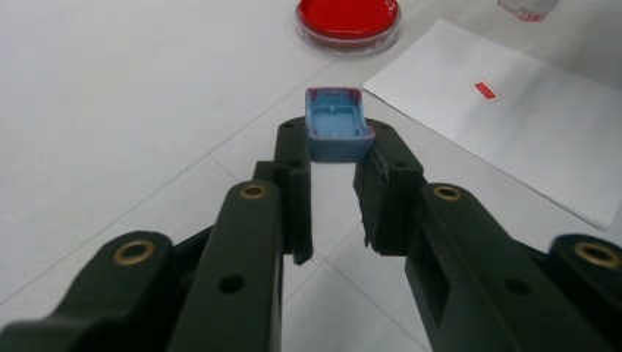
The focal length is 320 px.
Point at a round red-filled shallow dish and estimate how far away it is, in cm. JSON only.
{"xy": [346, 25], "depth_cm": 23.1}
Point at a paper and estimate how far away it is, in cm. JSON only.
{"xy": [524, 113], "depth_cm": 19.6}
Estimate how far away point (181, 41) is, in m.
0.245
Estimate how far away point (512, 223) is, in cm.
15.7
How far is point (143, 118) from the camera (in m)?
0.201
